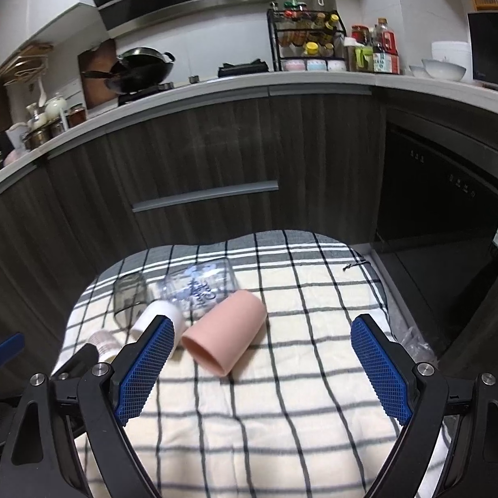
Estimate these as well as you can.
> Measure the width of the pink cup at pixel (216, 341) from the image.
6.5cm
